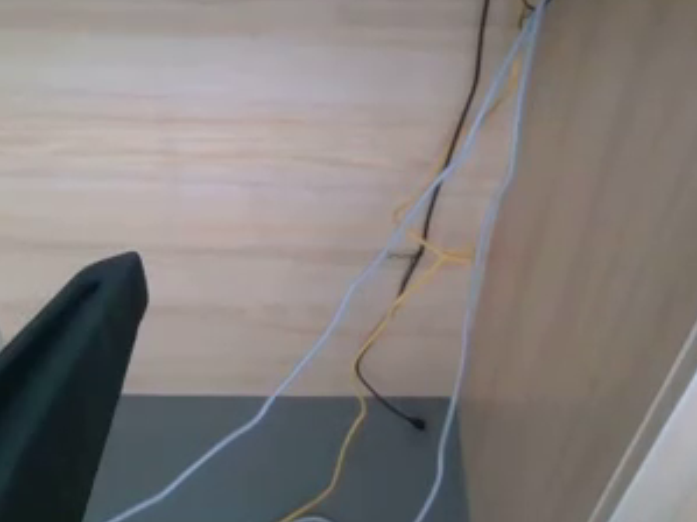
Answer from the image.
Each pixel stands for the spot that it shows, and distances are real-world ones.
Give me the direct distance from the point at (688,24) to the point at (378,269).
Answer:
The distance is about 58.9 cm.
How far would I have to move to get from the point at (472,278) to the point at (234,208) in a straight line?
Answer:
My estimate is 32.0 cm.
quick q: the point at (378,269) under 51 cm from the cam?
Answer:
nope
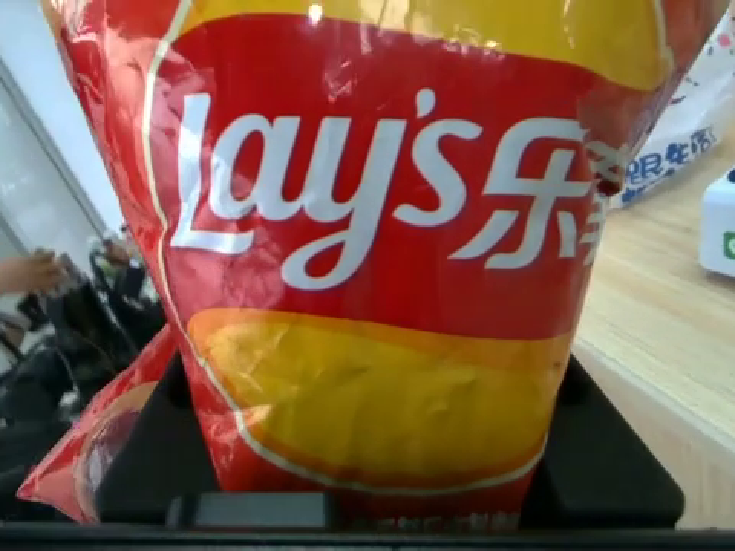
Give me the direct distance from the point at (493,498) to the point at (602,426).
Answer:
The distance is about 2.4 cm.
How far would I have to move to get from the point at (689,444) to the point at (628,469) in a straight line?
Answer:
My estimate is 22.6 cm.
quick q: the point at (669,230) under 28 cm from the cam?
Answer:
nope
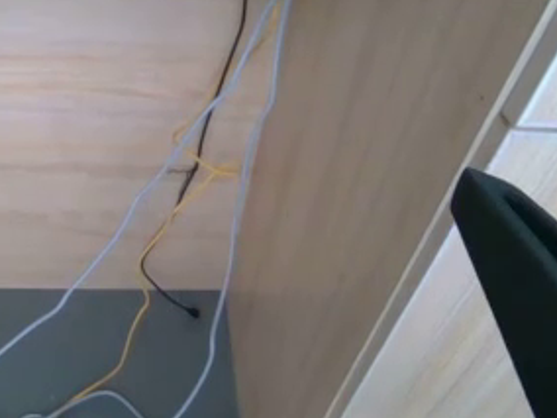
Give me the direct distance from the point at (208,212) to the point at (69,210).
Answer:
The distance is about 22.5 cm.
How far would I have to move to get from the point at (283,218) to the point at (334,163) in a straight line?
Answer:
My estimate is 19.1 cm.
quick q: the point at (334,163) under 40 cm from the cam?
Answer:
nope
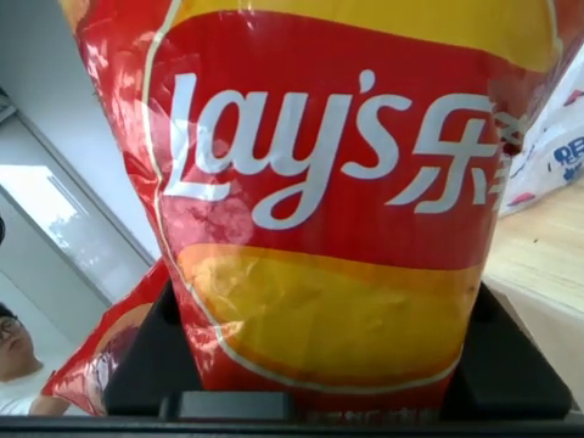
Give me the direct distance from the point at (552,274) to the point at (158,376).
Answer:
The distance is about 35.1 cm.
How far would I have to move to get from the point at (467,363) to the point at (582,134) in a straight line?
Answer:
My estimate is 42.1 cm.
quick q: the point at (526,273) under 14 cm from the cam?
Answer:
nope
